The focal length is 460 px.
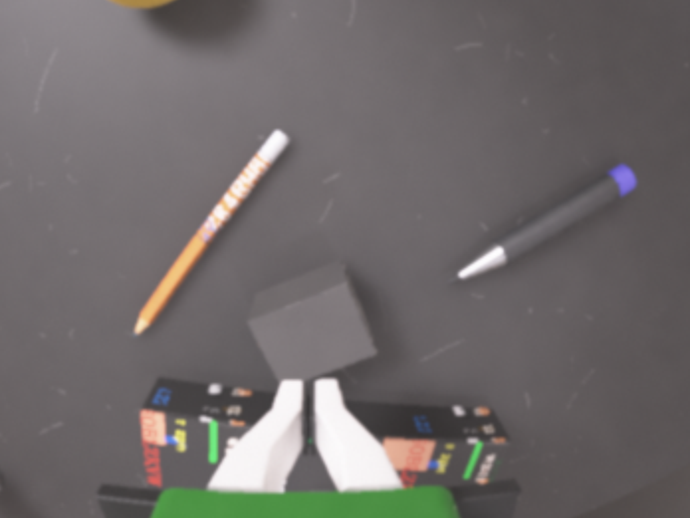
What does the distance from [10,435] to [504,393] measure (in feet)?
1.149

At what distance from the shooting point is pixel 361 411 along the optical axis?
0.254 metres

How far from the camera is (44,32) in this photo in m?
0.190

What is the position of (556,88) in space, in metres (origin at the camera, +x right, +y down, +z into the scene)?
(0.115, -0.093, 0.221)

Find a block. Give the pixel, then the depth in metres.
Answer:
(312, 324), 0.207 metres

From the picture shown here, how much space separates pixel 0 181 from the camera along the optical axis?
8.28 inches

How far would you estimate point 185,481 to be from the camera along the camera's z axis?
0.234 m

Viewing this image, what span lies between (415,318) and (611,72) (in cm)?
18.4

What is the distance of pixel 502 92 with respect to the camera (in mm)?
220

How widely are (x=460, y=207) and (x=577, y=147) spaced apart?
0.257 ft

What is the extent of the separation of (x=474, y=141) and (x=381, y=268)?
83 millimetres

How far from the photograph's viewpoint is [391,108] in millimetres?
219

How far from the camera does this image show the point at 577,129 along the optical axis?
0.228 m

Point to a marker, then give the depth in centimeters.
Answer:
(550, 223), 22.7 centimeters

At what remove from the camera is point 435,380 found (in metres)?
0.265

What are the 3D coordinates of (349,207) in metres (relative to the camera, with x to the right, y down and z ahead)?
(0.003, -0.026, 0.232)

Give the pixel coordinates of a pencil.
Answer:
[213,227]
